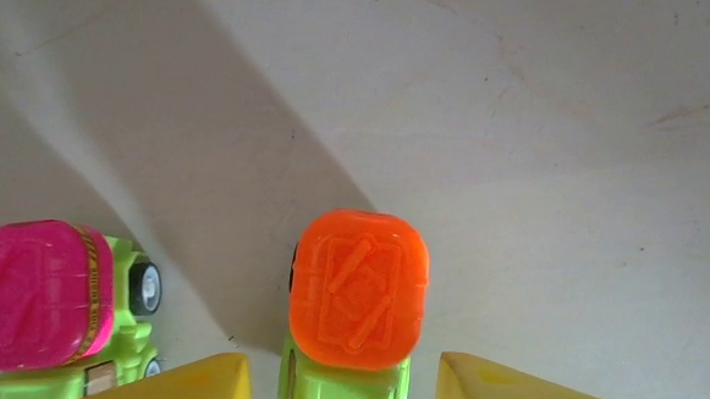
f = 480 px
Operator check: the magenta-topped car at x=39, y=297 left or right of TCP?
left
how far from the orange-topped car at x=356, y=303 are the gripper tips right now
around 0.7 in
